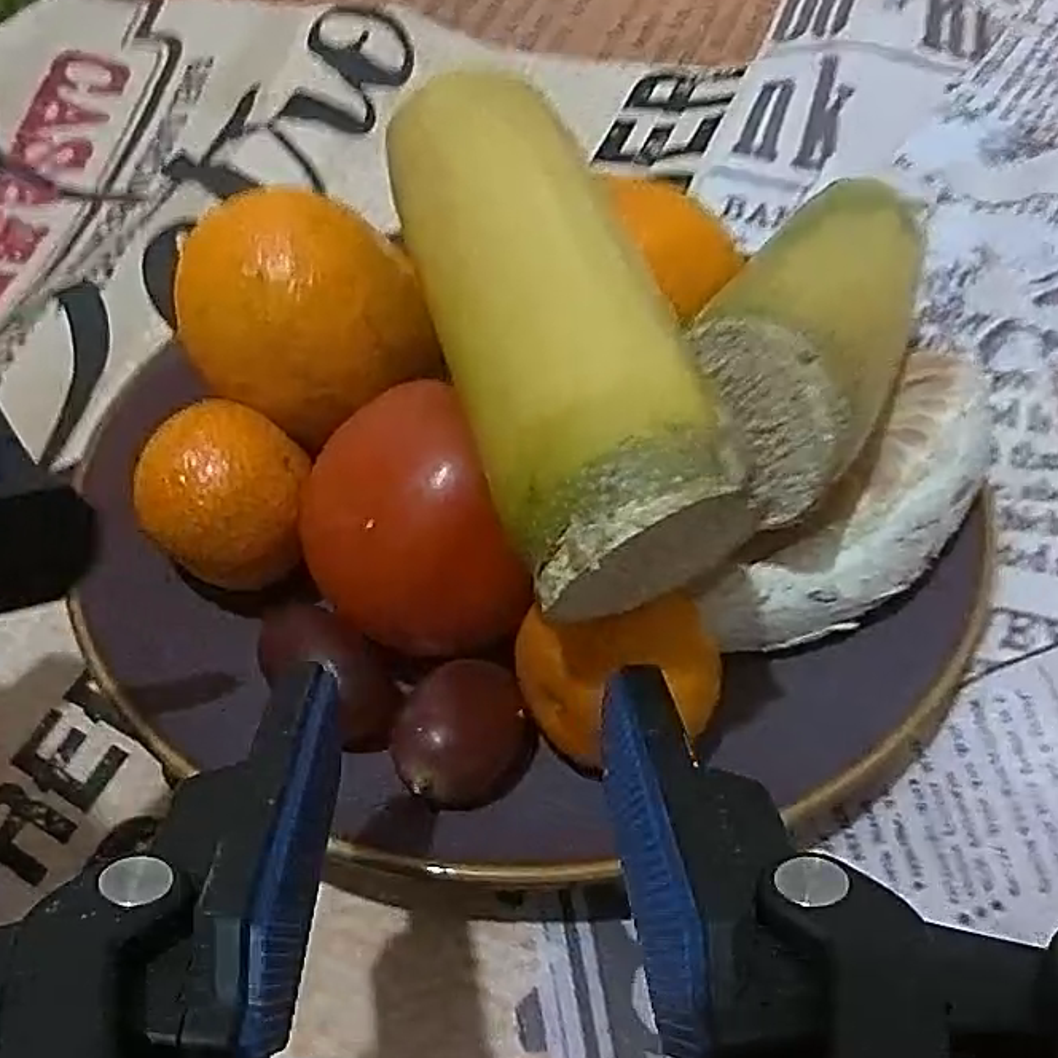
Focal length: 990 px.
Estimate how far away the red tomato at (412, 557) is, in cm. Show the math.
Real size ≈ 4.5 cm
Edge pixels: (354, 413), (451, 654)
Size in the image = √((451 - 354)² + (654 - 413)²) = 260 px
Distance = focal length · real size / size in the image = 990 · 4.5 / 260 = 17.1 cm
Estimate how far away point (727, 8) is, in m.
0.351
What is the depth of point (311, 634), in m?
0.171
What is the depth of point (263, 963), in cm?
7.2
